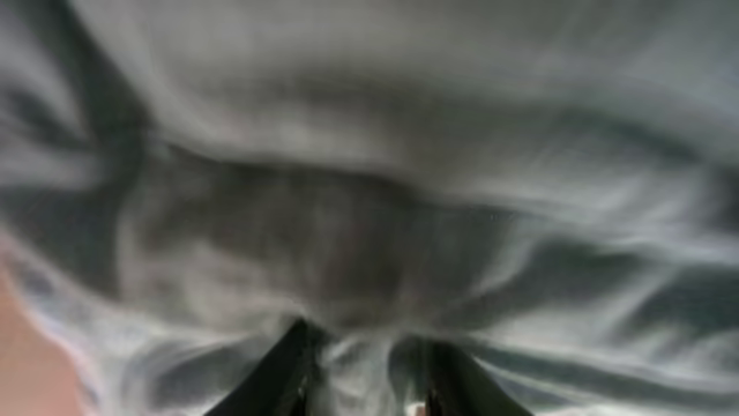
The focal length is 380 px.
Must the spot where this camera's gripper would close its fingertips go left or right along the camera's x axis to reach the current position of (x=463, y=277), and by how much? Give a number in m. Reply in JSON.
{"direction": "right", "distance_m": 0.021}

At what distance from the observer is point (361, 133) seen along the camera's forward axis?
0.068 m

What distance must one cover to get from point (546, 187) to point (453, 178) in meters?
0.017

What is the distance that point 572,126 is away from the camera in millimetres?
61

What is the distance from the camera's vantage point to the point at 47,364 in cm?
16.2

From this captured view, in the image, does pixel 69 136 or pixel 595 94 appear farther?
pixel 69 136

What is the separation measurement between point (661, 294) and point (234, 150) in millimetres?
91

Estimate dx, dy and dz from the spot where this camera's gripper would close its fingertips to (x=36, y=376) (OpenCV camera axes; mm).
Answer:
(-155, 45, 79)

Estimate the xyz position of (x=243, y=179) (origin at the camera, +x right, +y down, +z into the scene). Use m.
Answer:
(-0.027, -0.006, 0.079)

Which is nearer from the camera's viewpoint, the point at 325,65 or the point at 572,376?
the point at 325,65

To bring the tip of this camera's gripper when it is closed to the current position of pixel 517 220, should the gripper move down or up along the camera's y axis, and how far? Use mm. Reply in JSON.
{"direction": "up", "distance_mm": 31}

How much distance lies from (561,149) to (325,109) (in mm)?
41

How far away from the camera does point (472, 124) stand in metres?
0.063

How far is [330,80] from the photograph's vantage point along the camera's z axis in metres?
0.062

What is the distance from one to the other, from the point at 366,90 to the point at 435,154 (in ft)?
0.056

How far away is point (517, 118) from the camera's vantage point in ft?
0.202

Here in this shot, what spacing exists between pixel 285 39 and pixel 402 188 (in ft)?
0.110

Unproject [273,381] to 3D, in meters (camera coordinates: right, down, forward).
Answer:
(-0.017, 0.030, 0.065)

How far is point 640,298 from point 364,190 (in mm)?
61

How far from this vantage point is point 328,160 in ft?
0.238

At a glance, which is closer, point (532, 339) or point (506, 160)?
point (506, 160)

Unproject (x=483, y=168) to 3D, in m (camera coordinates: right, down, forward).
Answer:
(0.021, -0.007, 0.068)

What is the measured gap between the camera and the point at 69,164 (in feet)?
0.279

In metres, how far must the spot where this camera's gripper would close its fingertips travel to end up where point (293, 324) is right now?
0.019

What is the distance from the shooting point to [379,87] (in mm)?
62
